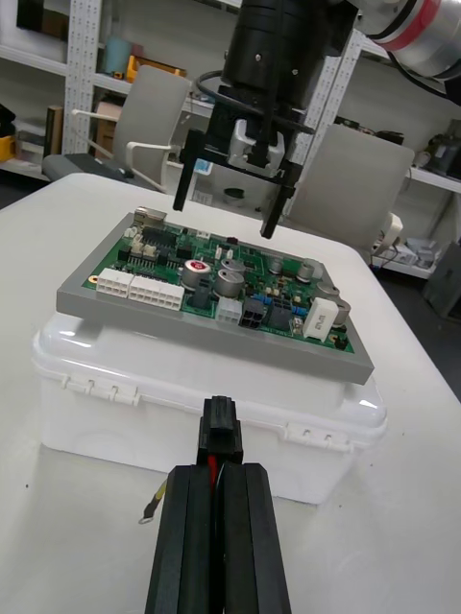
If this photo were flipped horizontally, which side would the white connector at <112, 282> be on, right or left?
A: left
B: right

B

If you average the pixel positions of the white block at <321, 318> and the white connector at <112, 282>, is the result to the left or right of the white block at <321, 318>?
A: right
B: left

B

